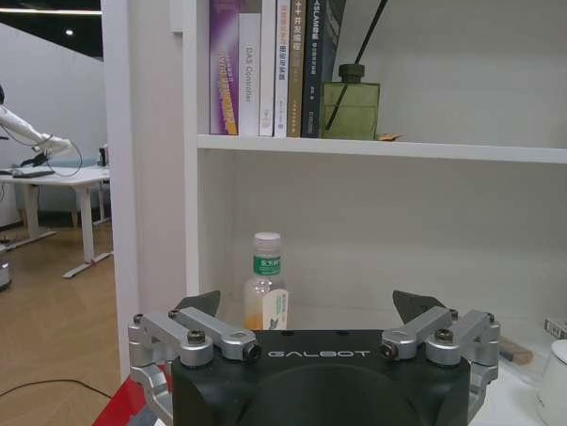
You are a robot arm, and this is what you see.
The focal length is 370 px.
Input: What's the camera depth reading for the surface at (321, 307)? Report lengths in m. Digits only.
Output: 0.77
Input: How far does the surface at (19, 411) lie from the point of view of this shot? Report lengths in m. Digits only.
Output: 1.50
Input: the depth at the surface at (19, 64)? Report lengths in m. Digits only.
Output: 4.03
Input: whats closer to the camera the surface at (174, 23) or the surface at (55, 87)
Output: surface at (174, 23)
